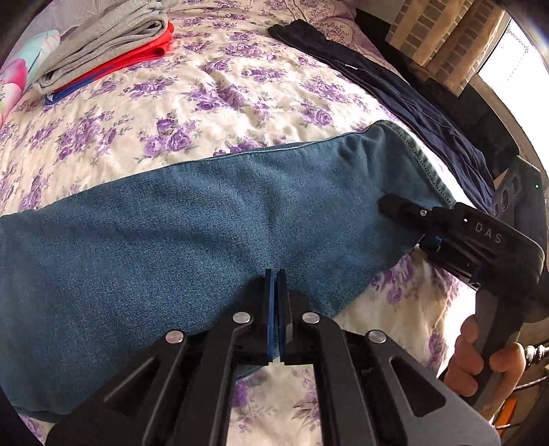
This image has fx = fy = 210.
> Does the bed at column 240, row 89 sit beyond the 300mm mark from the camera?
No
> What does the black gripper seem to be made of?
Hard plastic
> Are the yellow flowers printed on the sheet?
The flowers printed on the sheet are purple, not yellow.
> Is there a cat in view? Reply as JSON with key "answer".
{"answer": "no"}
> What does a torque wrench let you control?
How tightly a bolt is turned
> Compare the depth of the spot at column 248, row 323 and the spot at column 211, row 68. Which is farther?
The spot at column 211, row 68
